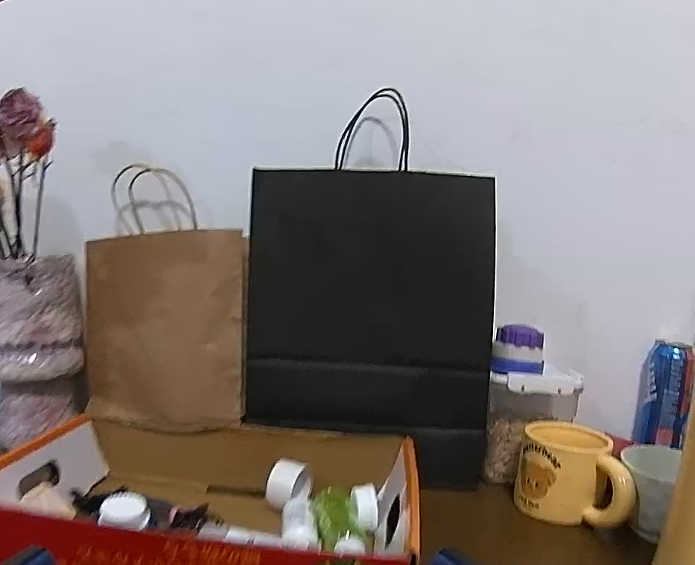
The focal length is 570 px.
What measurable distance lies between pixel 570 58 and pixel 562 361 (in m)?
0.399

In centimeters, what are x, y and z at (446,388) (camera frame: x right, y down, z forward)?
(10.3, 10.5, 57.7)

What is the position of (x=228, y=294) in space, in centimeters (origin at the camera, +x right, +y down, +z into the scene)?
(-13.4, 1.3, 63.8)

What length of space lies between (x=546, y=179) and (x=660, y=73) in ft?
0.850

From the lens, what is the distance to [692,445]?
348mm

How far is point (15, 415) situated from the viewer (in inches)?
23.27

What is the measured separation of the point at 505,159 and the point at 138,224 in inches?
18.39

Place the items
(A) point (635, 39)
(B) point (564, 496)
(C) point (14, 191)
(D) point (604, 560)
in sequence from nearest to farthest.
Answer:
1. (D) point (604, 560)
2. (B) point (564, 496)
3. (C) point (14, 191)
4. (A) point (635, 39)

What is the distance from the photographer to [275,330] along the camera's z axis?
0.584 meters

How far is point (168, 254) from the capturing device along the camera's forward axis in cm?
64.1

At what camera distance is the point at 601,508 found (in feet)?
1.618

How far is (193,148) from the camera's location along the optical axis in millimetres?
694

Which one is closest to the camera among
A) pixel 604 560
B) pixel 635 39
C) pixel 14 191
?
pixel 604 560

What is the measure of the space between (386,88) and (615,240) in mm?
341

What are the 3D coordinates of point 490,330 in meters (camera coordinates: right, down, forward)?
(0.147, 0.045, 0.574)

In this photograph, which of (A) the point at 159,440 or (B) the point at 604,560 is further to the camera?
(A) the point at 159,440

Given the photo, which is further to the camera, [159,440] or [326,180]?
[326,180]

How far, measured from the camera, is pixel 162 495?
504 millimetres

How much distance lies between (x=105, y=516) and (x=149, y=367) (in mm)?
258

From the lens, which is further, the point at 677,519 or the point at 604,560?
the point at 604,560

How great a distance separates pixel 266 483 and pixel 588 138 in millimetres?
578

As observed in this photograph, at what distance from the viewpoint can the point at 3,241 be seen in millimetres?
609

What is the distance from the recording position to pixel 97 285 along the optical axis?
0.658 meters
